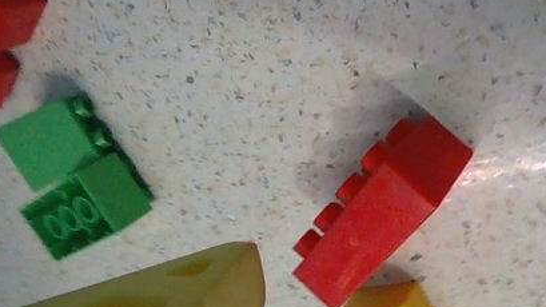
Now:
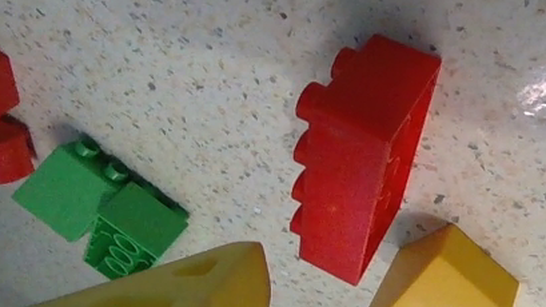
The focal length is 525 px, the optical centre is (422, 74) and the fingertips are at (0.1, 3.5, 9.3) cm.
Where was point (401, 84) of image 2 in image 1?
[445, 164]
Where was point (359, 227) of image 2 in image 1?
[365, 264]
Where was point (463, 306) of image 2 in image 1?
out of view
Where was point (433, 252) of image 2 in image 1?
[397, 301]
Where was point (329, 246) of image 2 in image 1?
[328, 272]
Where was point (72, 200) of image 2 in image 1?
[51, 153]
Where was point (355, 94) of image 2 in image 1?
[413, 161]
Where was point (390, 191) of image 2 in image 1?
[395, 242]
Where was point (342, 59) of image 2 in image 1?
[403, 127]
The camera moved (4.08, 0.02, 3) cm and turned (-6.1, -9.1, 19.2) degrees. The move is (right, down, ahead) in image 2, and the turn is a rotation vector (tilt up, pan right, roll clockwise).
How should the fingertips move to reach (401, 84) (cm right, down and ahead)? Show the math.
In image 1: (445, 164)
Lens distortion: small
Without the rotation = (445, 164) rotated by (6.1, 9.1, -19.2) degrees = (547, 83)
Shift in x = 547 - 401 = 146 px
Pixels from centre = 547 - 422 = 125 px
Depth = (focal length · move right - pixels from centre · move ahead) / shift = (525 · 4.08 - 125 · 3) / 146 = (2142 - 375) / 146 = 1767 / 146 = 12.1 cm
Right of the camera = (x - centre x) · depth / focal length = (401 - 422) · 12.1 / 525 = -0.5 cm
Down from the camera = (y - centre y) · depth / focal length = (84 - 74) · 12.1 / 525 = 0.2 cm
From the fingertips = (right, down, depth) - fingertips = (-0.5, 0.2, 12.1) - (0.1, 3.5, 9.3) = (-0.6, -3.3, 2.8) cm
Between the fingers? no
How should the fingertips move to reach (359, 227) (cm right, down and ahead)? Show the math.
In image 1: (365, 264)
Lens distortion: small
Without the rotation = (365, 264) rotated by (6.1, 9.1, -19.2) degrees = (502, 199)
Shift in x = 502 - 359 = 143 px
Pixels from centre = 502 - 422 = 80 px
Depth = (focal length · move right - pixels from centre · move ahead) / shift = (525 · 4.08 - 80 · 3) / 143 = (2142 - 240) / 143 = 1902 / 143 = 13.3 cm
Right of the camera = (x - centre x) · depth / focal length = (359 - 422) · 13.3 / 525 = -1.6 cm
Down from the camera = (y - centre y) · depth / focal length = (227 - 74) · 13.3 / 525 = 3.9 cm
From the fingertips = (right, down, depth) - fingertips = (-1.6, 3.9, 13.3) - (0.1, 3.5, 9.3) = (-1.7, 0.4, 4.0) cm
Between the fingers? no
